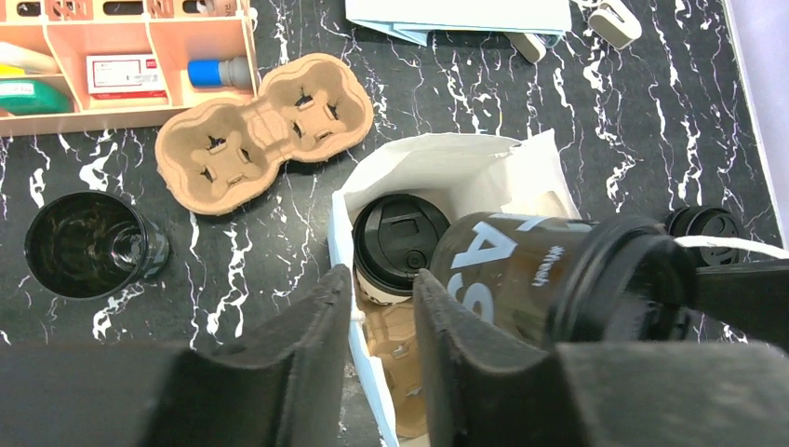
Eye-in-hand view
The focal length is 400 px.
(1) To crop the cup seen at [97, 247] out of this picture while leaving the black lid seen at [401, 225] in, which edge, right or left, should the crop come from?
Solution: left
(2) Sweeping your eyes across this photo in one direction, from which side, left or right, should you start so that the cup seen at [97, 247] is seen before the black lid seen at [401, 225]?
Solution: left
